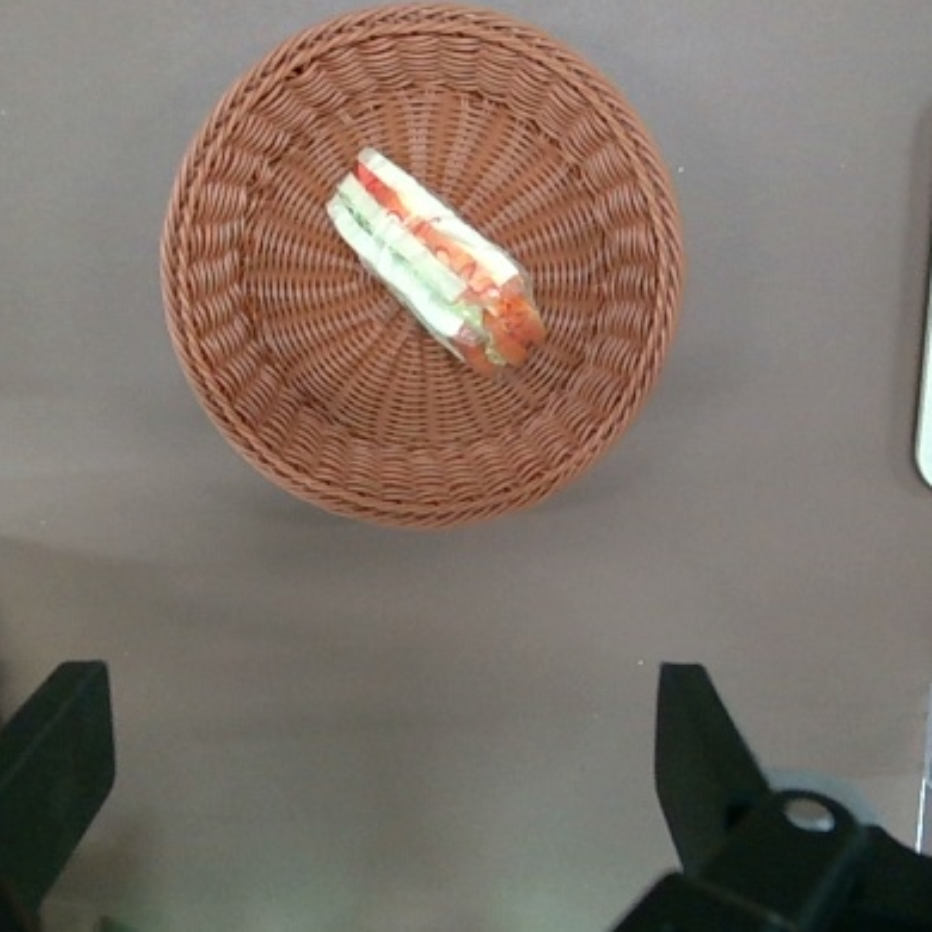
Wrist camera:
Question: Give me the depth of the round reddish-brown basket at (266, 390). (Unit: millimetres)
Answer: 565 mm

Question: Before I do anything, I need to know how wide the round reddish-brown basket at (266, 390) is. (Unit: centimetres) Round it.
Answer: 29 cm

